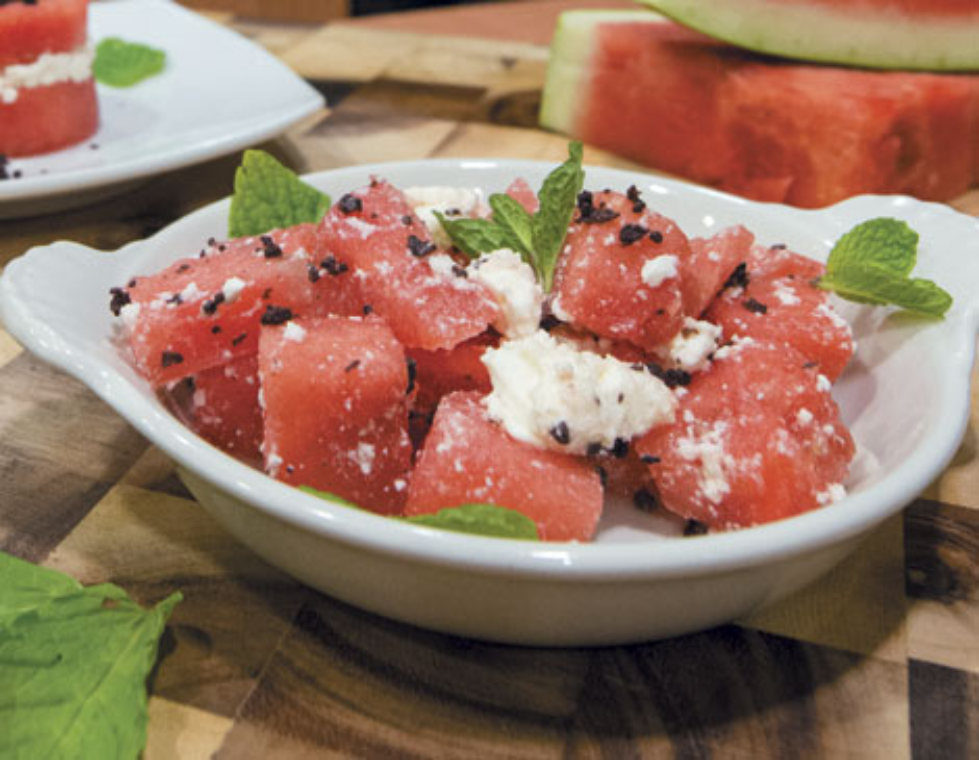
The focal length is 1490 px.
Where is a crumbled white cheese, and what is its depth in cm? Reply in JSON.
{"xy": [571, 396], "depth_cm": 26.3}
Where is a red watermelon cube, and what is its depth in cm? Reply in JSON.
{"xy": [750, 440], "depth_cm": 26.8}
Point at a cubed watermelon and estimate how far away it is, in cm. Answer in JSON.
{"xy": [230, 300], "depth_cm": 27.6}
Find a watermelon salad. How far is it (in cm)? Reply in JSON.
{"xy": [505, 359], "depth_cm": 27.2}
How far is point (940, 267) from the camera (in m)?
0.319
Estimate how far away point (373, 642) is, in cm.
27.0
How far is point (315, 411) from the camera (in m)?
0.261
